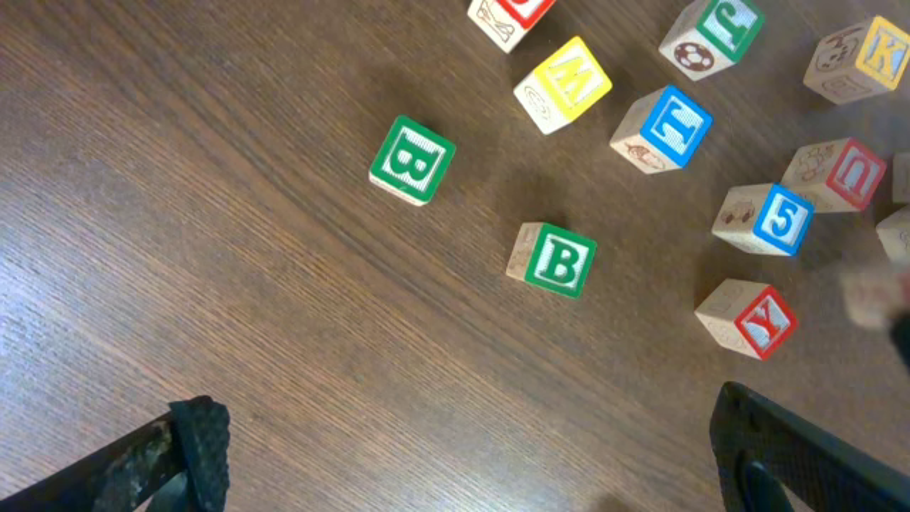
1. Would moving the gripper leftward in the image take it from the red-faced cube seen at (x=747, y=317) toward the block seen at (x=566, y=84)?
yes
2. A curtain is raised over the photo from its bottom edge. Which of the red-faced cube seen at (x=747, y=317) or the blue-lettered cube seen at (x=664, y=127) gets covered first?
the red-faced cube
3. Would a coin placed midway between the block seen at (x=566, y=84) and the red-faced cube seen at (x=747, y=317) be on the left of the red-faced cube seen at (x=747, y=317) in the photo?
yes
